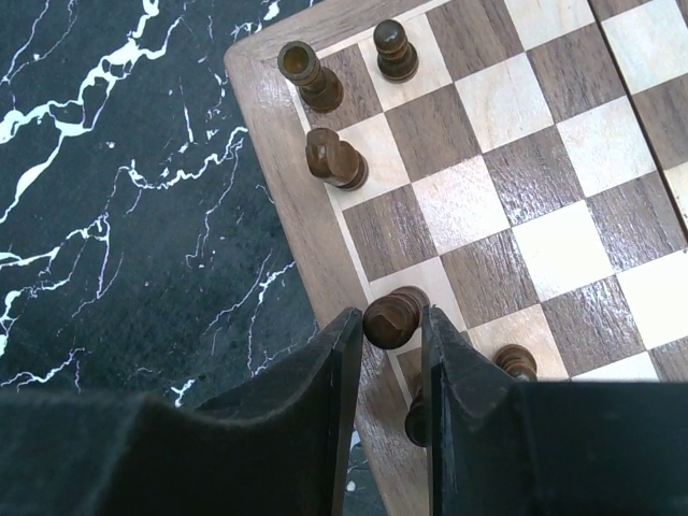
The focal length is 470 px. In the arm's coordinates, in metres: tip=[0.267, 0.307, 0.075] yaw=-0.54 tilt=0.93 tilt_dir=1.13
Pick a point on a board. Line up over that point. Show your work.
Board: at (547, 203)
Going straight down, the gripper lands at: (389, 317)
Error right in the picture ≈ 0.055 m
Error up in the picture ≈ 0.041 m
Picture right, in the arm's axes = (cos(yaw), sin(yaw)) = (cos(-0.54), sin(-0.54)) = (0.858, -0.514)
Picture up, in the arm's axes = (-sin(yaw), cos(yaw)) = (0.514, 0.858)
Move = error right × picture right + error up × picture up = 0.055 × (0.858, -0.514) + 0.041 × (0.514, 0.858) = (0.068, 0.007) m
Target = tip + move = (0.267, 0.307) + (0.068, 0.007) = (0.335, 0.314) m
Length of the move = √(0.068² + 0.007²) = 0.068 m
Lined up already (within 0.02 m)? 0.068 ≥ 0.02, so no
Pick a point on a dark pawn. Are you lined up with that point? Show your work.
Dark pawn: at (398, 58)
Going straight down, the gripper lands at: (389, 317)
Error right in the picture ≈ 0.001 m
Error up in the picture ≈ 0.093 m
Picture right, in the arm's axes = (cos(yaw), sin(yaw)) = (cos(-0.54), sin(-0.54)) = (0.858, -0.514)
Picture up, in the arm's axes = (-sin(yaw), cos(yaw)) = (0.514, 0.858)
Move = error right × picture right + error up × picture up = 0.001 × (0.858, -0.514) + 0.093 × (0.514, 0.858) = (0.049, 0.079) m
Target = tip + move = (0.267, 0.307) + (0.049, 0.079) = (0.316, 0.386) m
Length of the move = √(0.049² + 0.079²) = 0.093 m
Lined up (within 0.02 m)? 0.093 ≥ 0.02, so no
